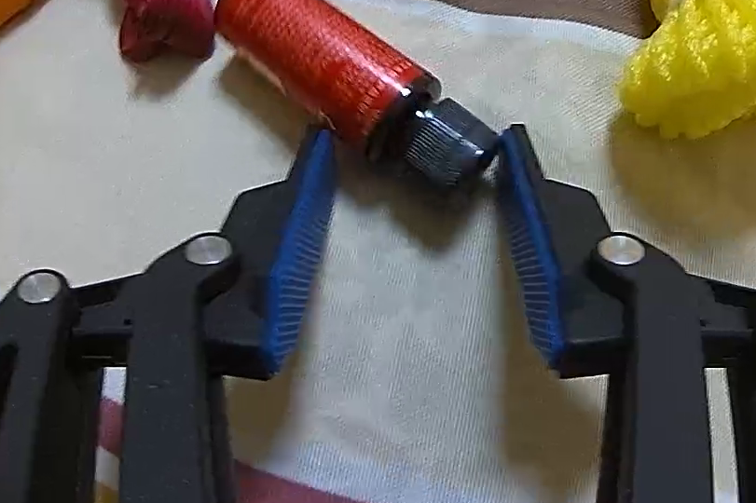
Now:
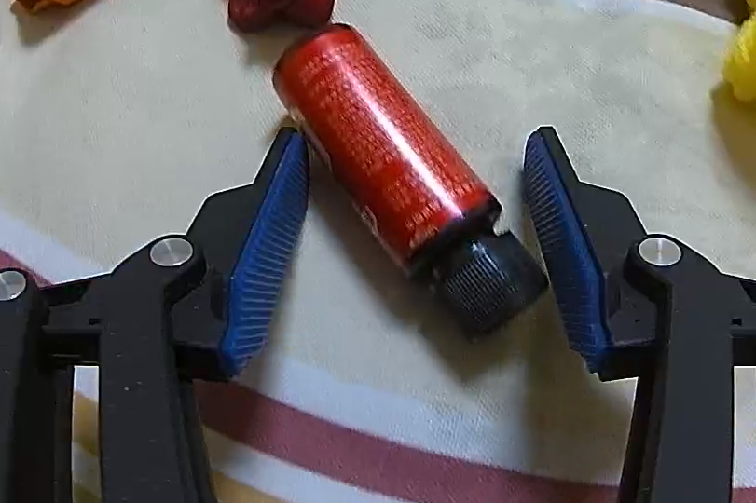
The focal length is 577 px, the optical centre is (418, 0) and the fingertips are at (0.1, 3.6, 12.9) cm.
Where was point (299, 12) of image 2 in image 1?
[180, 43]
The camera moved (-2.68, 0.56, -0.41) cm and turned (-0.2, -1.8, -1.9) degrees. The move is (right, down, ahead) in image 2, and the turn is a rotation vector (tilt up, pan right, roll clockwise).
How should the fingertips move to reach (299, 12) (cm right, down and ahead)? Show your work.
Same point in image 1: (180, 43)
Lens distortion: too large to triangulate
Depth ≈ 14.3 cm
Right of the camera = (x − centre x) × depth / focal length = (299 − 418) × 14.3 / 577 = -2.9 cm
Down from the camera = (y − centre y) × depth / focal length = (12 − 0) × 14.3 / 577 = 0.3 cm
Offset = (right, down, depth) − fingertips = (-2.9, 0.3, 14.3) − (0.1, 3.6, 12.9) = (-3.0, -3.3, 1.4) cm
Is that point where the fingertips would close? no
